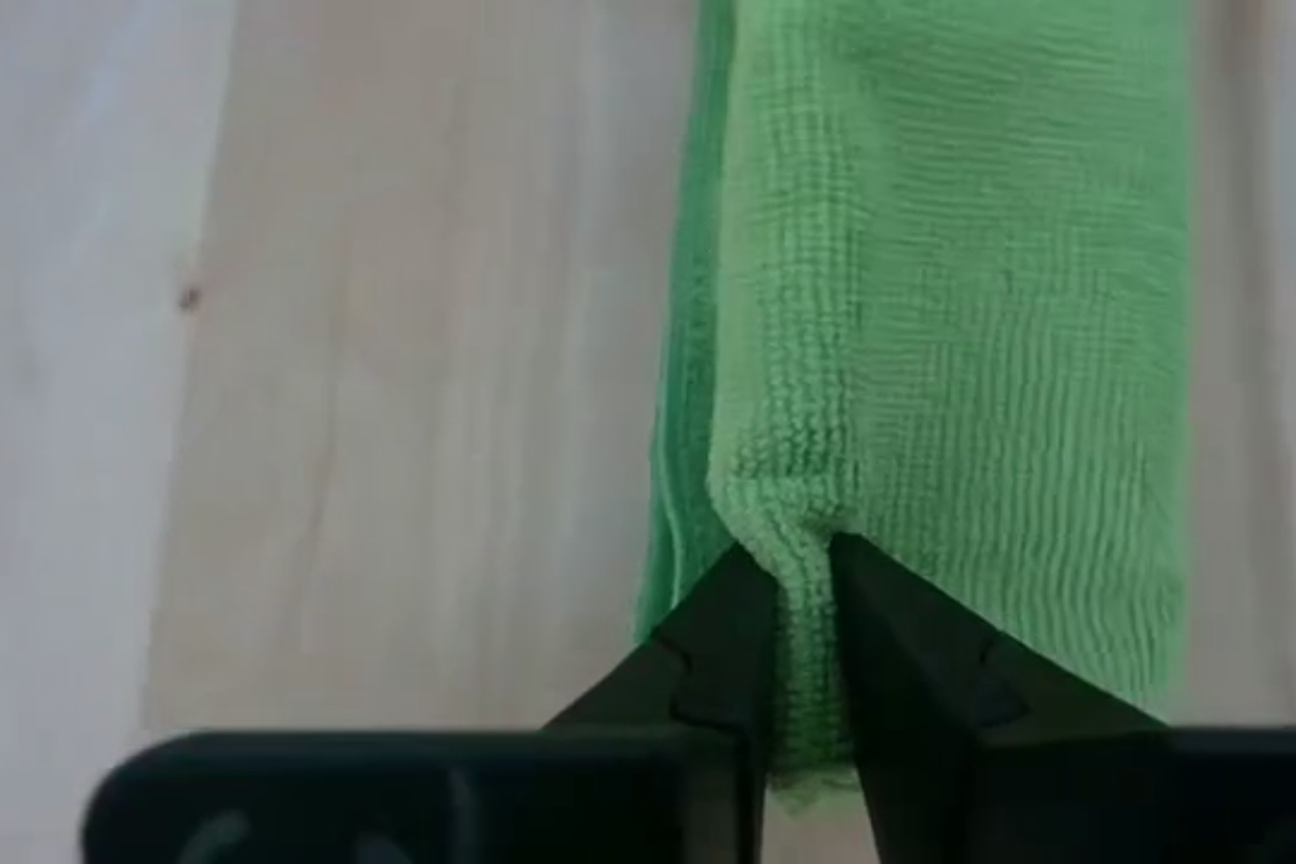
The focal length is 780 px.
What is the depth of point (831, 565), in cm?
9.9
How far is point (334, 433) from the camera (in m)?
0.14
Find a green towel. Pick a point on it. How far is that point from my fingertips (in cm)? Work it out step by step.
Where the fingertips would meet: pixel (805, 574), depth ≈ 11.0 cm
Green towel: pixel (922, 397), depth ≈ 12.1 cm
Ahead = object depth - fingertip depth = 12.1 - 11.0 = 1.1 cm
Right of the fingertips ≈ 1.9 cm
Down from the fingertips ≈ -2.5 cm
Distance = √(ahead² + right² + down²) = √(1.1² + 1.9² + (-2.5)²) = 3.3 cm
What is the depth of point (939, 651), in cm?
7.1
